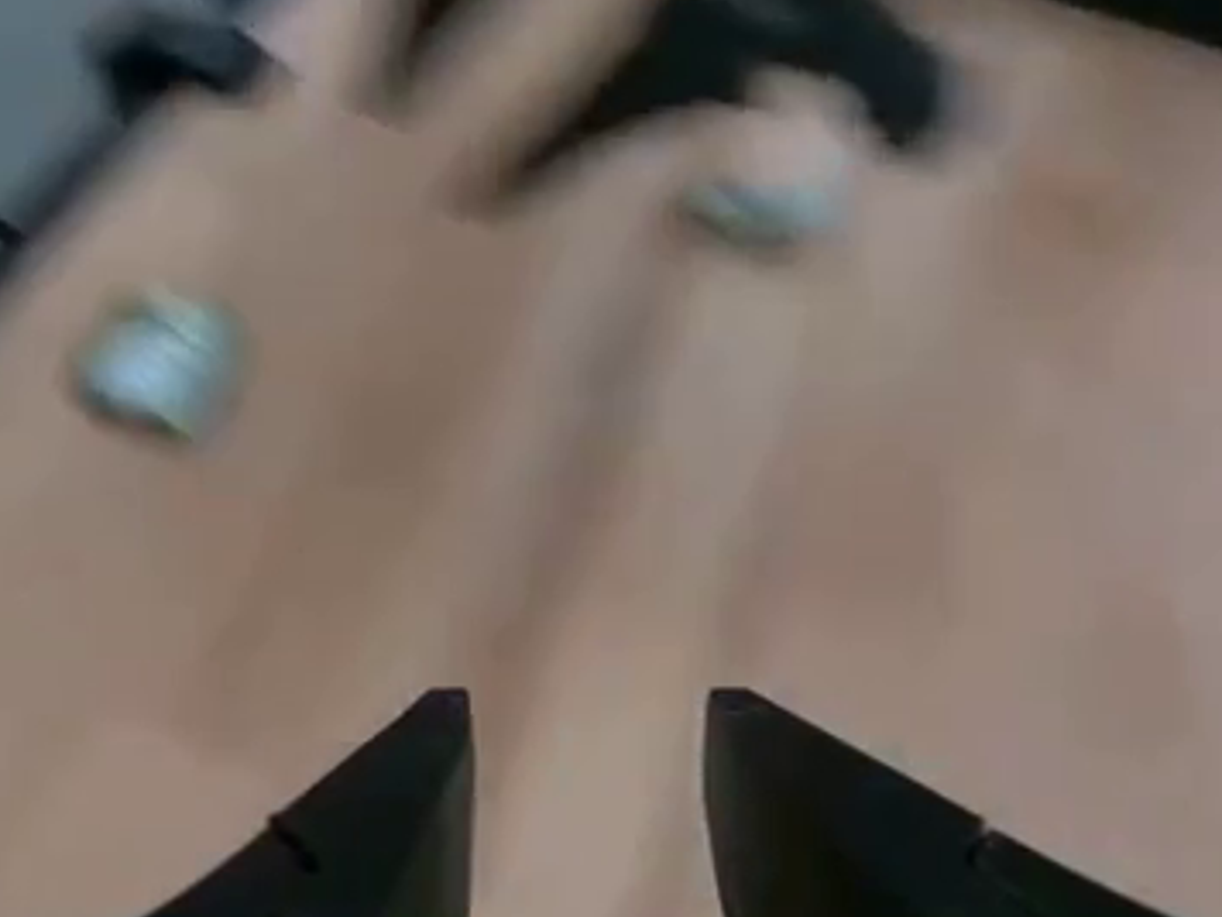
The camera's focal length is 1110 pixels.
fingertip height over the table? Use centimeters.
roughly 13.9cm

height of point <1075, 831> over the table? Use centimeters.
roughly 0.0cm

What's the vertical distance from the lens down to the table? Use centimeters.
roughly 23.7cm

